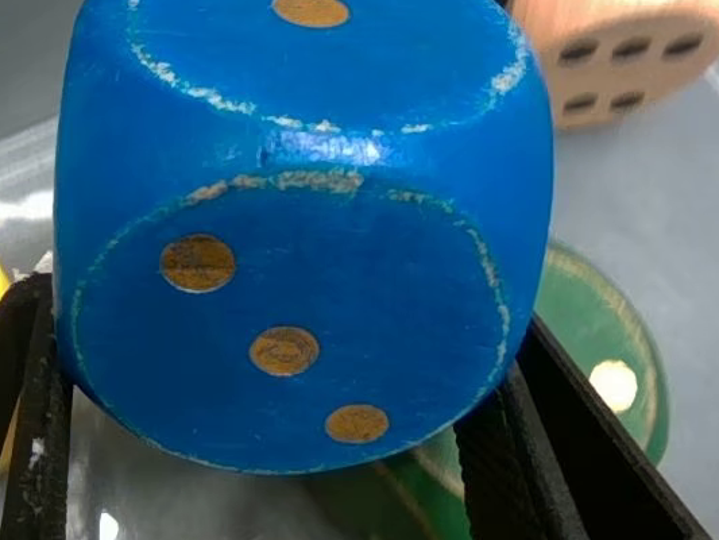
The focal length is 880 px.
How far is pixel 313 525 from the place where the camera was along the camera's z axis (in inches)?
7.09

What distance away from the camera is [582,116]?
20.4 cm

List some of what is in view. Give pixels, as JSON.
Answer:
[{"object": "blue die", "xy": [302, 204]}, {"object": "green die", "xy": [599, 373]}]

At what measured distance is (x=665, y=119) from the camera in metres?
0.23

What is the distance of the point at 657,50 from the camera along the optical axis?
0.618 ft

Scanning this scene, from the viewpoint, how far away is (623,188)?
22.6 centimetres

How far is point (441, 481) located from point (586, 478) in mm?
38

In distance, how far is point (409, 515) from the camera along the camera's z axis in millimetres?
148

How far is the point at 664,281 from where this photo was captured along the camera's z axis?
21.9cm

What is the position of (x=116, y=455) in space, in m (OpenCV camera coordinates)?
(-0.050, 0.038, 0.175)

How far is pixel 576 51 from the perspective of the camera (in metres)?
0.18

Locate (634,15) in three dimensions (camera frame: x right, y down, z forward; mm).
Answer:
(48, -45, 175)
